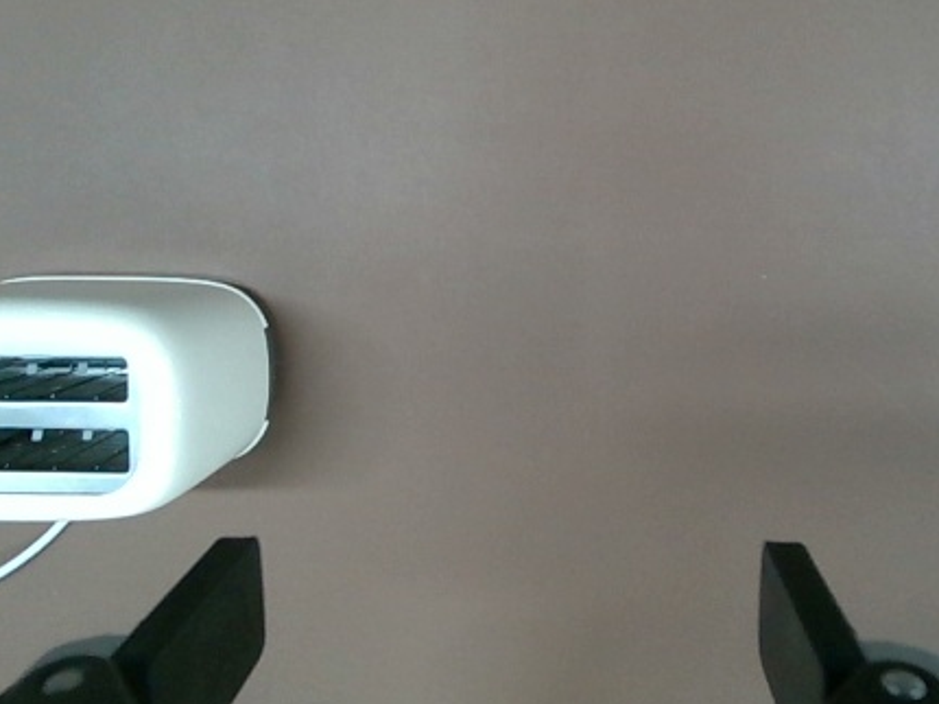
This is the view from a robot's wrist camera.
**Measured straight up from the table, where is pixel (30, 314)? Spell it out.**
Fourteen centimetres.

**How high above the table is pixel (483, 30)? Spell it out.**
Zero centimetres.

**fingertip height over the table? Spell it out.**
Forty-eight centimetres.

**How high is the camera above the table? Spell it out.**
Sixty-four centimetres.

